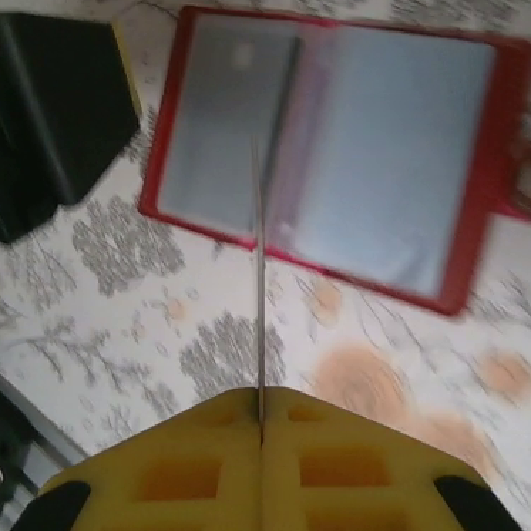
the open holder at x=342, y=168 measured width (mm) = 103
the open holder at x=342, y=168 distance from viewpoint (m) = 0.224
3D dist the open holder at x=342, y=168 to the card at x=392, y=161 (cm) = 2.0
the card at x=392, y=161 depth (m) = 0.215
